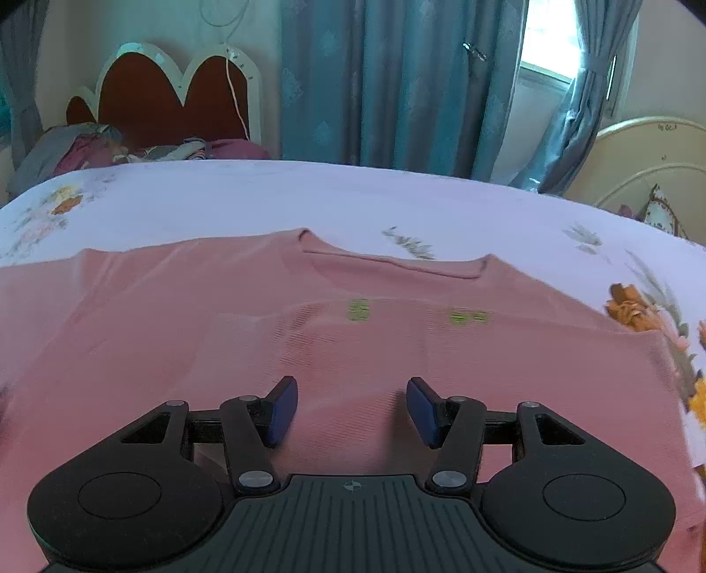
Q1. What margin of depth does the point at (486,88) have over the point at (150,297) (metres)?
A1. Approximately 0.635 meters

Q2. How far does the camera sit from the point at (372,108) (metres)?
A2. Approximately 1.005 meters

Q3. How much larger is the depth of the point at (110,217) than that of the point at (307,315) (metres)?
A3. Approximately 0.106 meters

